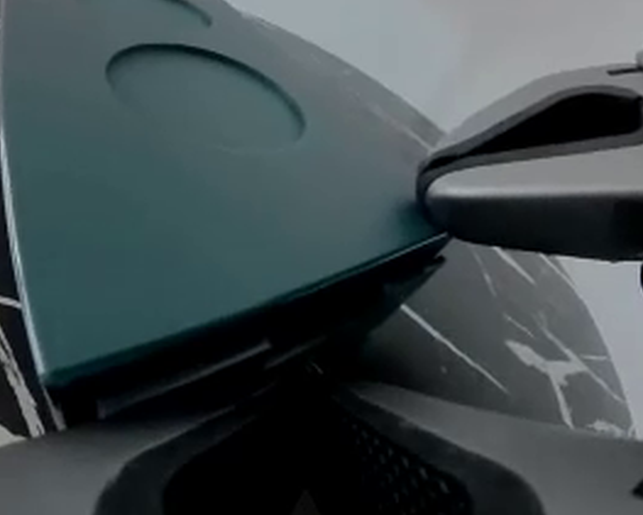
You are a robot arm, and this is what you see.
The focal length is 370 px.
<question>The container at (x=182, y=179): more than 150 mm from the lens or not? Yes or no?</question>
<answer>no</answer>
<question>Could you estimate how far the spot at (x=448, y=313) is from the camera? Answer in a sentence.</question>
<answer>The spot at (x=448, y=313) appears at a camera distance of 223 mm.</answer>
<question>Let me check the distance from the spot at (x=448, y=313) to the container at (x=182, y=179). Answer in a sentence.</question>
<answer>The distance separating the spot at (x=448, y=313) and the container at (x=182, y=179) is roughly 183 mm.</answer>
<question>Please give distance of the spot at (x=473, y=225) from the spot at (x=509, y=352). Answer in a sentence.</question>
<answer>The spot at (x=509, y=352) lies at a distance from the spot at (x=473, y=225) of about 146 mm.</answer>
<question>What's the distance from my viewpoint to the spot at (x=509, y=352)? Answer in a sentence.</question>
<answer>Relative to the camera, the spot at (x=509, y=352) sits at a depth of 227 mm.</answer>
<question>camera to the spot at (x=189, y=42) distance pls
Answer in a sentence.</question>
<answer>The spot at (x=189, y=42) lies at roughly 148 mm from the camera.</answer>
<question>what depth is the spot at (x=490, y=423) at
Tell me briefly.</question>
<answer>The depth at the spot at (x=490, y=423) is 75 mm.</answer>
<question>How far off is the spot at (x=592, y=137) from whoever took this picture? Tell me briefly.</question>
<answer>The spot at (x=592, y=137) is at a depth of 128 mm.</answer>
